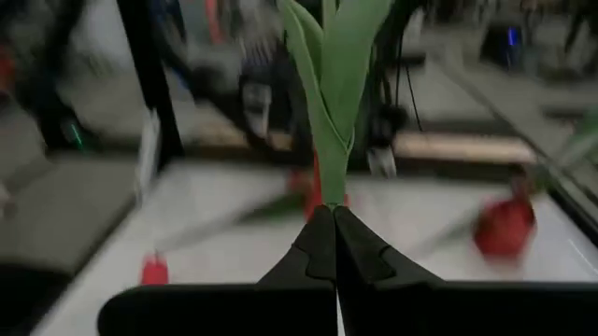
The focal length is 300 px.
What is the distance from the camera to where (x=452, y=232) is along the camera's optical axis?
0.46m

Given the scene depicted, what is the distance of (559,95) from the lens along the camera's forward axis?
3.25m

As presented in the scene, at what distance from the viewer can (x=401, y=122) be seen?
0.34 m

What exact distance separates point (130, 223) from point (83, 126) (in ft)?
1.05

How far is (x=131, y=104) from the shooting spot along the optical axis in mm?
2750

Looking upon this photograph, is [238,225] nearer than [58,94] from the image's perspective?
Yes

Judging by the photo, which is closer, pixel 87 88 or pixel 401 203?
pixel 401 203

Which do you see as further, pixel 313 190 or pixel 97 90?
pixel 97 90

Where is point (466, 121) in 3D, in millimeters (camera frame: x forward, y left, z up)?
(2712, -1484, 436)

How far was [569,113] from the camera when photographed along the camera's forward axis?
286.1 centimetres

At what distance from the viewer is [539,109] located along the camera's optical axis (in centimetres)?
292.5

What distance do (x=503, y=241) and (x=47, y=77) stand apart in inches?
32.07

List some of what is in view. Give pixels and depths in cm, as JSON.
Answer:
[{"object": "green leafy stem", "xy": [334, 84], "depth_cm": 11.8}, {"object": "green-leaved flower stem", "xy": [329, 111], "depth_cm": 11.8}]

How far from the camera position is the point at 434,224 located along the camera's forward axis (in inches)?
18.79

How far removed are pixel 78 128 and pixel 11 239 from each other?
132.3 cm

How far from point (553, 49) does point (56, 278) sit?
5.19 m

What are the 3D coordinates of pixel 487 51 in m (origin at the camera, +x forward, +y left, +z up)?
(4.178, -2.584, 1.659)

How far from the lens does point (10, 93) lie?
541 mm
